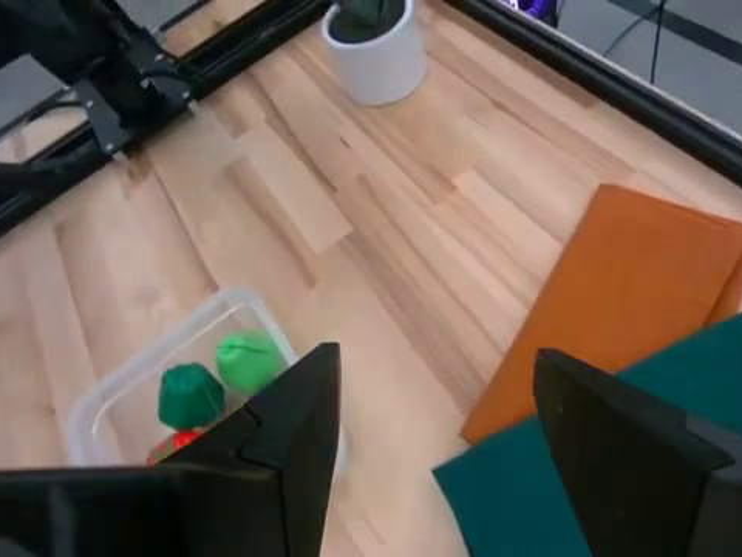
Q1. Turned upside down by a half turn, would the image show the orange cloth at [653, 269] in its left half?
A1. Yes

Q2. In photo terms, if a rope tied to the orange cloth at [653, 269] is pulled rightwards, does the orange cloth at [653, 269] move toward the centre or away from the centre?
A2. Away from the centre

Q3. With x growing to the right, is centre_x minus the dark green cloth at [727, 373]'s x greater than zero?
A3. No

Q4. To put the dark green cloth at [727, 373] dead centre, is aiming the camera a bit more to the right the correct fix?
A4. Yes

